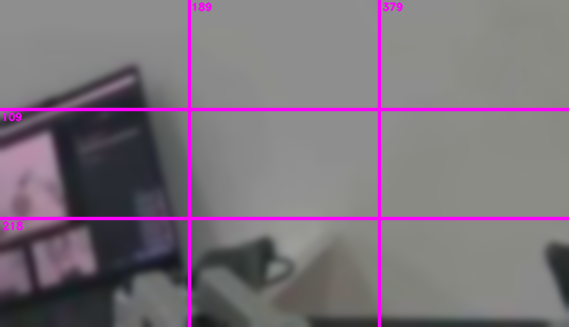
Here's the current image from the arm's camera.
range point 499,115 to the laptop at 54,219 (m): 0.601
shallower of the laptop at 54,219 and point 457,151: point 457,151
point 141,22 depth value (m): 0.896
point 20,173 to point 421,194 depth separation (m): 0.236
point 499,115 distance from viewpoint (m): 0.709
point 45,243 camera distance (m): 0.992
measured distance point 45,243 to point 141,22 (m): 0.324
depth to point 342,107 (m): 0.791
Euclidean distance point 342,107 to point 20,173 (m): 0.474
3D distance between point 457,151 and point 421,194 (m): 0.064
